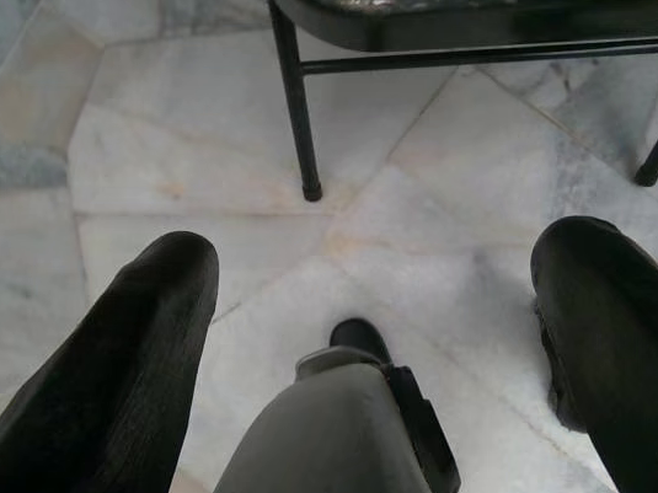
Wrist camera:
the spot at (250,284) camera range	61.1 centimeters
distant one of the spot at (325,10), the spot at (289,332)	the spot at (289,332)
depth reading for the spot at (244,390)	60.0 centimeters
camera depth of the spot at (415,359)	58.7 centimeters
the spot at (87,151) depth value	64.2 centimeters
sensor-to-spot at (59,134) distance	64.7 centimeters
